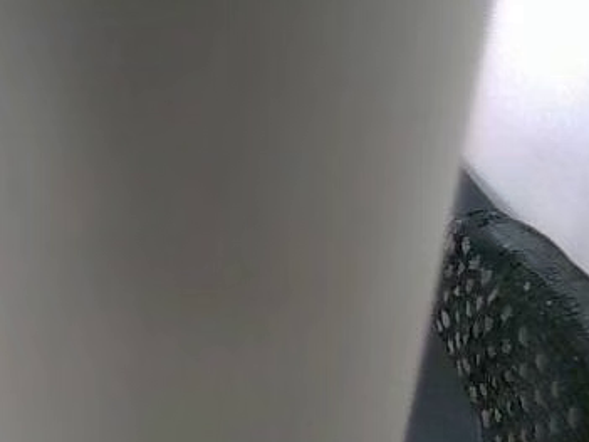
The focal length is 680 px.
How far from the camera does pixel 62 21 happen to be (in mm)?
37

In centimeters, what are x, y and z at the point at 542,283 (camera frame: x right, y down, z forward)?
(2.4, 0.6, 7.0)

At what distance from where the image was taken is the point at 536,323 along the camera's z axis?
0.073 m

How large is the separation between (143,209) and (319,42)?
0.014 m

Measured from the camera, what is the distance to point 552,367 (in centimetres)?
7.0

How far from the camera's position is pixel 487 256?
0.240 feet

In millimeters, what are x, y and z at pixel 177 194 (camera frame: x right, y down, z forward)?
(-7, -2, 41)

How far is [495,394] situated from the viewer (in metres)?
0.083

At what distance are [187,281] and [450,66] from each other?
0.077ft

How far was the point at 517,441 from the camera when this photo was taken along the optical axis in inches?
3.03

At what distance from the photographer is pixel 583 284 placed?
0.253 feet

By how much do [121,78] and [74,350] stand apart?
0.018 metres

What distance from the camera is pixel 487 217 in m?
0.087

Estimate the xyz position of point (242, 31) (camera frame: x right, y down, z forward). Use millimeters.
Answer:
(-3, -11, 39)

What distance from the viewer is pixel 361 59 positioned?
4.3cm
